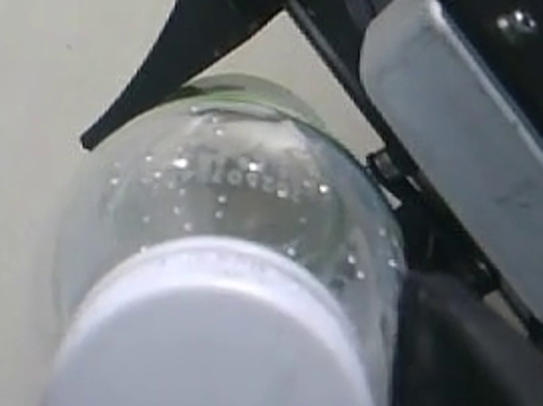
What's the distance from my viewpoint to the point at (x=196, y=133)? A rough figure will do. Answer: 171 mm
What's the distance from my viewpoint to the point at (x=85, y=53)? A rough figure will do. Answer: 366 mm
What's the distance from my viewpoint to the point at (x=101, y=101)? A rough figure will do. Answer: 364 mm
